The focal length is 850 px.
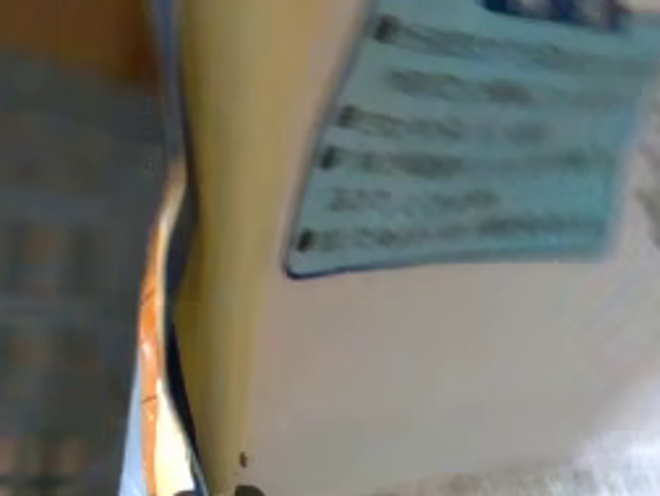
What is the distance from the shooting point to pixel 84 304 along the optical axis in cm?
30.1

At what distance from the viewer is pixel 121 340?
1.017 ft

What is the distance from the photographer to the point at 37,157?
0.29 metres

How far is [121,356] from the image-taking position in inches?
12.22

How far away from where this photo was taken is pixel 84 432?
307mm

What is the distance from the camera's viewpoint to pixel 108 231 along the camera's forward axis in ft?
0.99

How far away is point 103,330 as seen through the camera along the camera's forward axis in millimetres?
306

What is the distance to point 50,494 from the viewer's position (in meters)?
0.30

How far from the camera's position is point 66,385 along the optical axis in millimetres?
301
